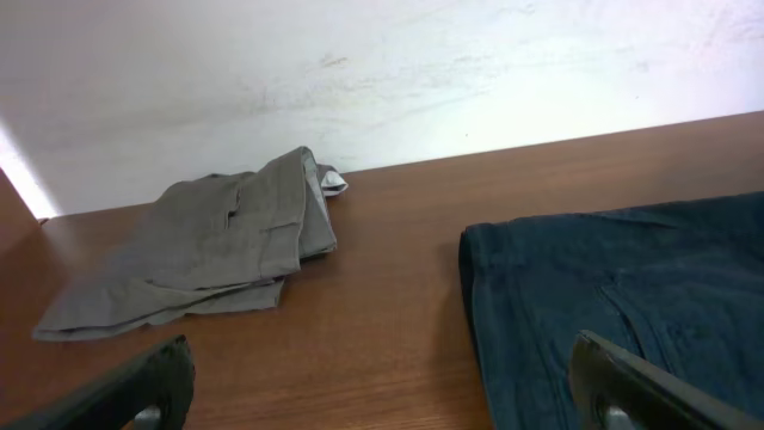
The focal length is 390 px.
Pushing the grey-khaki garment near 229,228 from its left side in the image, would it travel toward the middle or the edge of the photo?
The middle.
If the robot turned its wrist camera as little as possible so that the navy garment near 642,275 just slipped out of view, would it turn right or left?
Left.
